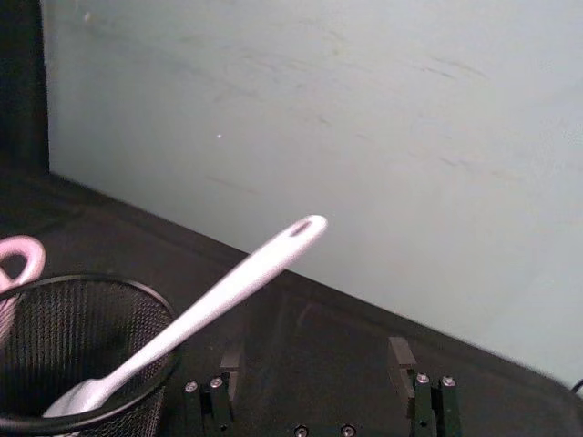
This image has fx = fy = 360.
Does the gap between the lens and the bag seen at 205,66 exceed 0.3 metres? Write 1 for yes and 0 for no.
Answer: I don't see any bag in this image.
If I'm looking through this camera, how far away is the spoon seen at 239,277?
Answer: The distance from the camera to the spoon seen at 239,277 is 0.157 metres.
